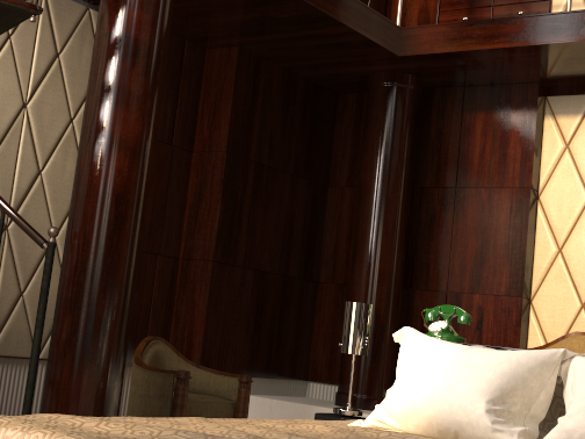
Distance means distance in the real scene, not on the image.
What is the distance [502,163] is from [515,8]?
99 cm

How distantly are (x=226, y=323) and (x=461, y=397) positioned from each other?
3.13 metres

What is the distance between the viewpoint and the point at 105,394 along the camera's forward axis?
4.01 m

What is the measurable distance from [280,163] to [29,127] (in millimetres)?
1720

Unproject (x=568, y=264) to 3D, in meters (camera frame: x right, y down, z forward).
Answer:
(1.50, 0.24, 5.68)

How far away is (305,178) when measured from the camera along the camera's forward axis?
6338mm

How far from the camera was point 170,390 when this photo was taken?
455 centimetres

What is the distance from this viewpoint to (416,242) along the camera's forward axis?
20.1 ft

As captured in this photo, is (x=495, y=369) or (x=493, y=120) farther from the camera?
(x=493, y=120)

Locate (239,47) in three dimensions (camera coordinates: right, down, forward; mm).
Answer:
(-298, -973, 5766)

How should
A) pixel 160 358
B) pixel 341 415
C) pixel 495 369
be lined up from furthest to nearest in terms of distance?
pixel 160 358, pixel 341 415, pixel 495 369

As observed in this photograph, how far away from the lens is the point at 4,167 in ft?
15.6

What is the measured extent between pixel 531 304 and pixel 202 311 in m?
1.82

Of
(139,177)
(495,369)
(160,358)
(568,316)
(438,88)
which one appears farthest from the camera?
(438,88)

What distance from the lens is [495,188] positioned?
19.3ft

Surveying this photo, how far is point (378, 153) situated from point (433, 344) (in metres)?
3.12

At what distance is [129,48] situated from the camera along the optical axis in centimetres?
413

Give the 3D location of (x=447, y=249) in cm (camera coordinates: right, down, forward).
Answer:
(90, 17, 601)

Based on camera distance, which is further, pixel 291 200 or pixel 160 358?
pixel 291 200

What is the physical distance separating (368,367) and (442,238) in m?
0.88

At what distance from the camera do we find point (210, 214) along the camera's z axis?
568 centimetres

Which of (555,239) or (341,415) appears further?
(555,239)

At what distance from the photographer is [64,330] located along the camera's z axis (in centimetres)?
401
